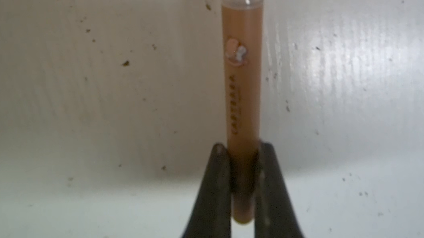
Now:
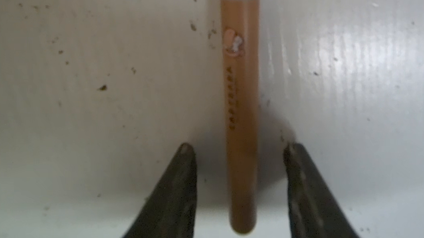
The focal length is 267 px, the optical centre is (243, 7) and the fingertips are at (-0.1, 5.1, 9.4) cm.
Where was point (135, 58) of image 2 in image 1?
[156, 35]
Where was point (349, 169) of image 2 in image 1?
[347, 136]
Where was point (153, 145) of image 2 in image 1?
[171, 117]
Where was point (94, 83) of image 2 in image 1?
[118, 59]
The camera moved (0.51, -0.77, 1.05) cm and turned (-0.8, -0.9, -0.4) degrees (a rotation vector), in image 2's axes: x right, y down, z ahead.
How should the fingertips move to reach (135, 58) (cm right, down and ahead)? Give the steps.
In image 1: (156, 35)
Lens distortion: small
Corrected for the turn = (156, 35) rotated by (0.8, 0.9, 0.4) degrees = (161, 31)
Shift in y = 31 − 58 = -27 px
Pixels from centre = 31 − 7 = 24 px
Depth = (focal length × move down − pixels from centre × move ahead) ÷ shift = (267 × (-0.77) − 24 × 1.05) ÷ (-27) = (-205.59 − 25.2) ÷ (-27) = -230.79 ÷ (-27) = 8.5 cm
Right of the camera = (x − centre x) × depth ÷ focal length = (135 − 243) × 8.5 ÷ 267 = -3.4 cm
Down from the camera = (y − centre y) × depth ÷ focal length = (58 − 7) × 8.5 ÷ 267 = 1.6 cm
Offset = (right, down, depth) − fingertips = (-3.4, 1.6, 8.5) − (-0.1, 5.1, 9.4) = (-3.3, -3.5, -0.9) cm
Between the fingers? no
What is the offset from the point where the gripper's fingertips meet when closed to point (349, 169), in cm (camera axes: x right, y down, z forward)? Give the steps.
In image 1: (347, 136)
Lens distortion: small
Corrected for the turn = (347, 136) rotated by (0.8, 0.9, 0.4) degrees = (350, 133)
Shift in y = 133 − 169 = -36 px
Pixels from centre = 133 − 7 = 126 px
Depth = (focal length × move down − pixels from centre × move ahead) ÷ shift = (267 × (-0.77) − 126 × 1.05) ÷ (-36) = (-205.59 − 132.3) ÷ (-36) = -337.89 ÷ (-36) = 9.4 cm
Right of the camera ≈ 3.7 cm
Down from the camera ≈ 5.3 cm
Offset = (right, down, depth) − fingertips = (3.7, 5.3, 9.4) − (-0.1, 5.1, 9.4) = (3.8, 0.2, 0.0) cm
Between the fingers? maybe
